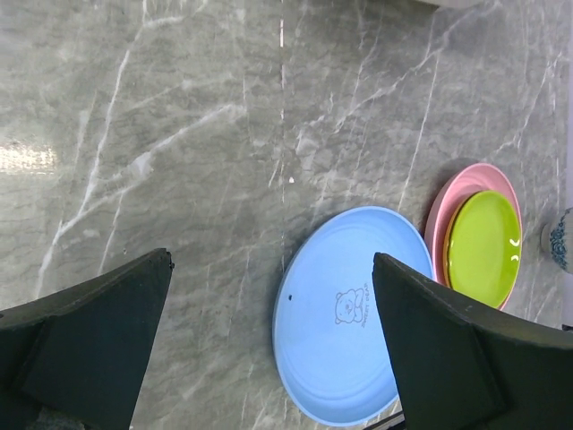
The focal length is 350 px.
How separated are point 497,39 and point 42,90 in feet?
1.777

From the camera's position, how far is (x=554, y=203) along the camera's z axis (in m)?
0.596

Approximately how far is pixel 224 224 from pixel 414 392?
0.642 feet

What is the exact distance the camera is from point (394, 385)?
0.352m

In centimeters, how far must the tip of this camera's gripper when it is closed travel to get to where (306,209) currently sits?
16.7

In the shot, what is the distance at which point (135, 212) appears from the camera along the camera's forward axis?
0.236m

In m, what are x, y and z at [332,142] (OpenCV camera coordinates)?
(0.044, -0.069, 0.326)

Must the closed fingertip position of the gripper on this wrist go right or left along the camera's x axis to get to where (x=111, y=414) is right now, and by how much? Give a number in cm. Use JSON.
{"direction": "left", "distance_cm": 4.4}

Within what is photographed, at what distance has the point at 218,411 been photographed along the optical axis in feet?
0.900

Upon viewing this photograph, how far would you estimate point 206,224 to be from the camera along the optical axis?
264 millimetres

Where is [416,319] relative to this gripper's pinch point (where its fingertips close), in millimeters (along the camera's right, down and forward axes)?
(43, 11, -50)

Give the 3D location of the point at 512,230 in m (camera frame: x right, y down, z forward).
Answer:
(0.302, 0.018, 0.461)

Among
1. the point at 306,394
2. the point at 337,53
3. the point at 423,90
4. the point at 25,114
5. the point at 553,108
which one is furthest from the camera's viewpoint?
the point at 553,108

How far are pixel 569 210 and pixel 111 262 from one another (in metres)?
0.633

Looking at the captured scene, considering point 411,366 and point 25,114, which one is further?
point 25,114

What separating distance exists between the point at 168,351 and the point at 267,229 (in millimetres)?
118

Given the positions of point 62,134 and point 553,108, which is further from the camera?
point 553,108

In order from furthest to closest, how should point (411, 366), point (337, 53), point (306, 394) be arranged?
point (337, 53)
point (306, 394)
point (411, 366)

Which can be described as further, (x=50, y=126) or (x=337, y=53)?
(x=337, y=53)

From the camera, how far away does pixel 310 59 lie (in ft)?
1.016

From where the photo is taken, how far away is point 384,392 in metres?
0.345

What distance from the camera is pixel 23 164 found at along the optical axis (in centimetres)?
20.3

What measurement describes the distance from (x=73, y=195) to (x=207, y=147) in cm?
9.5

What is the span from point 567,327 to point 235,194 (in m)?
0.715

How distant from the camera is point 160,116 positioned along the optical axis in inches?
9.57

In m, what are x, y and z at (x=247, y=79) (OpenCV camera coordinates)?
(-0.030, -0.110, 0.278)

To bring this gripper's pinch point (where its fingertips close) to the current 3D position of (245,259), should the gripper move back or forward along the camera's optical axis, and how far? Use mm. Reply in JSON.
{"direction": "forward", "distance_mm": 133}
